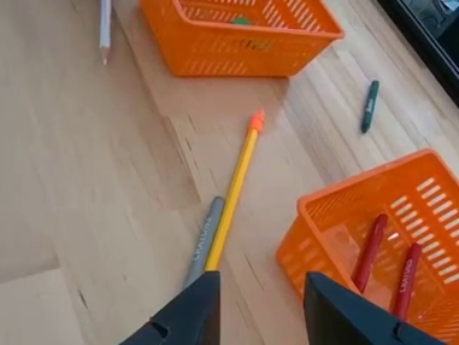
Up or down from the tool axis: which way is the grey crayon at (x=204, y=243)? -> down
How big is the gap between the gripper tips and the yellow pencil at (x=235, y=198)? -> 6.2 in
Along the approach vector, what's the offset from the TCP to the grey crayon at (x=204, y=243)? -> 4.8 in
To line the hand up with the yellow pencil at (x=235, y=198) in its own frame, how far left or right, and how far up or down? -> 0.3 in to the left, 0.9 in down
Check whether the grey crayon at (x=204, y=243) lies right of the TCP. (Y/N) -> N
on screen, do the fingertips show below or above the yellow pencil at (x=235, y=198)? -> below
